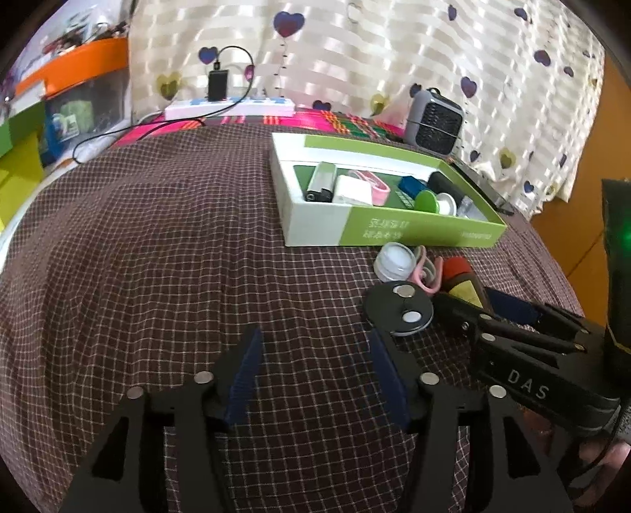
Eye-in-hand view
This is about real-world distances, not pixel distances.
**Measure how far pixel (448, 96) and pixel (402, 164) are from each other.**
Roughly 17.2 inches in a straight line.

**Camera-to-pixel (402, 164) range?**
11.3 inches from the camera.

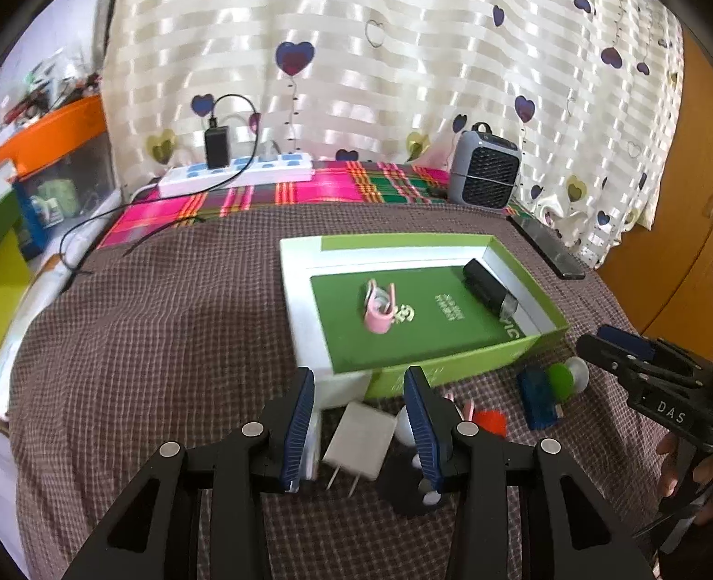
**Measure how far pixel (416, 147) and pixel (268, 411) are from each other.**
Roughly 22.3 inches in a straight line.

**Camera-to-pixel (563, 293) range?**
12.0 inches from the camera.

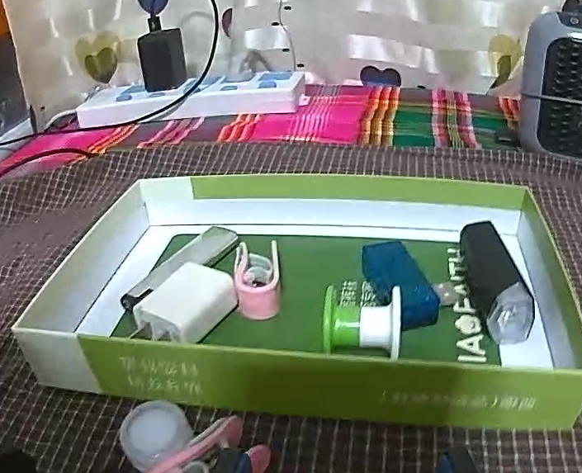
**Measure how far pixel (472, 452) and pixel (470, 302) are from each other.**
Roughly 3.5 inches in a straight line.

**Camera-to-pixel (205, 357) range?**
7.1 inches from the camera.

